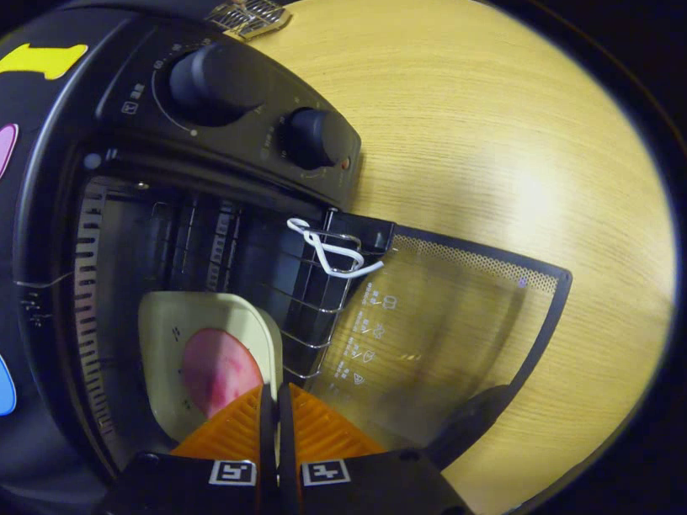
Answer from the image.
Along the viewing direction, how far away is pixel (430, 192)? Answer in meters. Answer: 0.190 m or so.
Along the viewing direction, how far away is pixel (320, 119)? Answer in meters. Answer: 0.119 m or so.
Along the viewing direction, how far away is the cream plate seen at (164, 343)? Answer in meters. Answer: 0.171 m or so.
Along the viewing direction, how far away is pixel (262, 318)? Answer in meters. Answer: 0.136 m or so.
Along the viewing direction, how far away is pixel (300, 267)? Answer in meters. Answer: 0.186 m or so.
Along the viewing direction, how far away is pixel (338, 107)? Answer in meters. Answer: 0.220 m or so.
